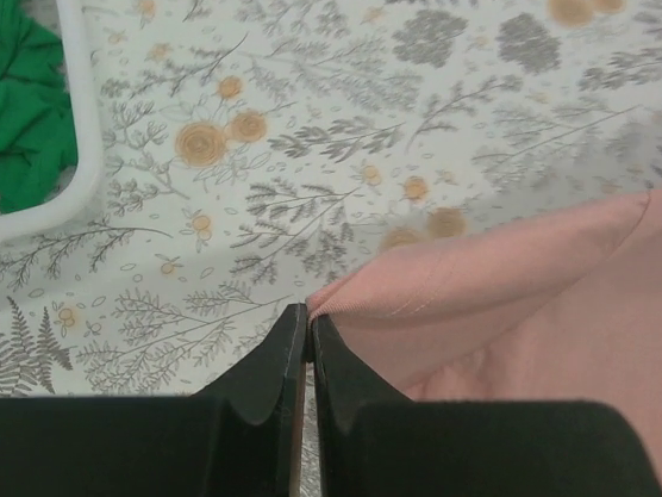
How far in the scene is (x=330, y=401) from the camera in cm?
7.6

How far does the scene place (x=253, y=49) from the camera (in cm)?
39.5

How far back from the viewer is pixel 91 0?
391mm

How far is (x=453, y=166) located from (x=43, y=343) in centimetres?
33.8

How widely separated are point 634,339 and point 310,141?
0.27 metres

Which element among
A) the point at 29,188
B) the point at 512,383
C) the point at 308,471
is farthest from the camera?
the point at 29,188

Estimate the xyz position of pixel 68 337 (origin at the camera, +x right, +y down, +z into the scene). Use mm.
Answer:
(-187, 63, 321)

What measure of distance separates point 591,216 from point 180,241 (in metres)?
0.27

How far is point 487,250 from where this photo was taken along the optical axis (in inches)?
7.75

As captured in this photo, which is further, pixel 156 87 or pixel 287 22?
pixel 287 22

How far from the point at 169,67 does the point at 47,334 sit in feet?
0.76

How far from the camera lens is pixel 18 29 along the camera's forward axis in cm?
34.4

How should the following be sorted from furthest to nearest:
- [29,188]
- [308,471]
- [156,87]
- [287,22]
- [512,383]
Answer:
[287,22], [156,87], [29,188], [512,383], [308,471]

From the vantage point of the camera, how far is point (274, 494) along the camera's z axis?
5.9cm

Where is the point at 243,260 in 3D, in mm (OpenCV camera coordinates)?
(-66, 9, 349)

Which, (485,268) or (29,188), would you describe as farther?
(29,188)

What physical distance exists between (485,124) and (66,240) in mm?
347

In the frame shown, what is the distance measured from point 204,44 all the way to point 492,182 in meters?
0.27

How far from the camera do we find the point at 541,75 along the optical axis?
0.42m

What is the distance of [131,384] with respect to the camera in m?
0.32

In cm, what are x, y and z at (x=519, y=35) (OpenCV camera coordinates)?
(16.9, -19.1, 42.8)

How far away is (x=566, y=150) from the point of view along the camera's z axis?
0.40 meters

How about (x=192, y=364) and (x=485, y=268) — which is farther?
(x=192, y=364)
